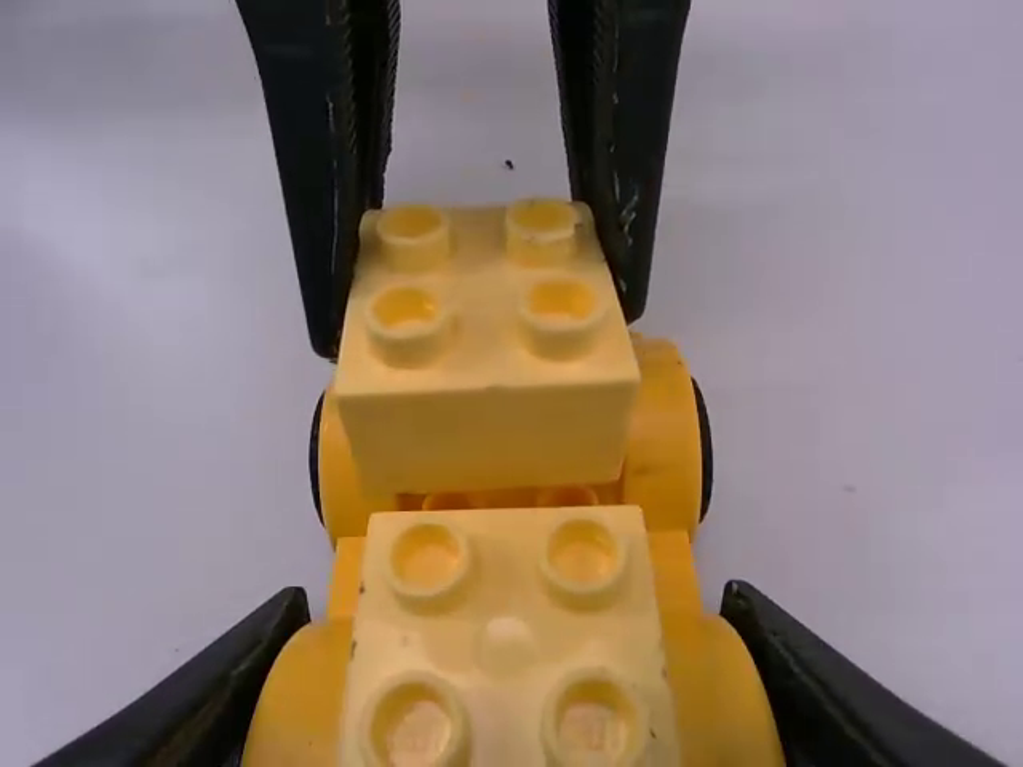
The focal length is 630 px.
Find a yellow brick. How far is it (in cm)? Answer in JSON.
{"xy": [488, 374], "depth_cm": 7.0}
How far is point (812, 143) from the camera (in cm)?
19.2
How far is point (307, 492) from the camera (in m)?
0.120
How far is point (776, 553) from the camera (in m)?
0.109
